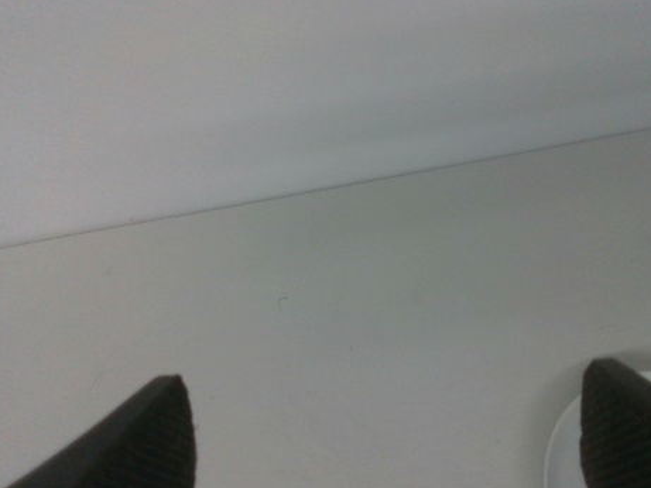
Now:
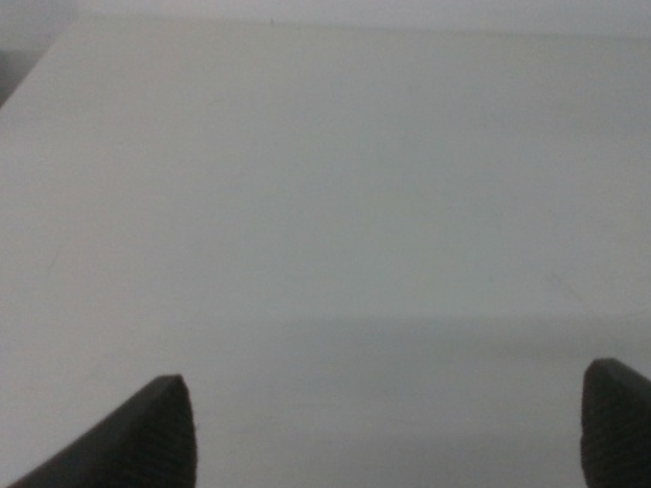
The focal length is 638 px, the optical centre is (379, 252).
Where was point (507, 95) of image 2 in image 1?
[379, 297]
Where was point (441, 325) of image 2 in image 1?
out of view
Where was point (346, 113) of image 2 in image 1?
[236, 367]
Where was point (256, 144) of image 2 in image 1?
hidden
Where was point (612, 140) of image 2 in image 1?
[473, 344]
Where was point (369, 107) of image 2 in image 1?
[255, 352]
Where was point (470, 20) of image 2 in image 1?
[335, 192]
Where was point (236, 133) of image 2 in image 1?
hidden
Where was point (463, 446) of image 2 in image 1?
out of view
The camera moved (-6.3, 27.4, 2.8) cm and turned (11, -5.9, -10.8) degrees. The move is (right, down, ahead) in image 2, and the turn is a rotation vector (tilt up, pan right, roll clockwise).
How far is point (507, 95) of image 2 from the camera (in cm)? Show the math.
Same point in image 1: (379, 297)
Lens distortion: small
Corrected for the turn = (379, 297) rotated by (-11, 5.9, 10.8) degrees = (425, 429)
Parallax in y = 429 − 95 = 334 px
Pixels from centre = 429 − 252 = 177 px
Depth = (focal length × move down − pixels from centre × move ahead) ÷ parallax = (638 × 27.4 − 177 × 2.8) ÷ 334 = (17481.2 − 495.6) ÷ 334 = 16985.6 ÷ 334 = 50.9 cm
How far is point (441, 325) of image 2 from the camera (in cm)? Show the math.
Same point in image 1: out of view, so can't triangulate
Estimated depth ≈ 30.9 cm
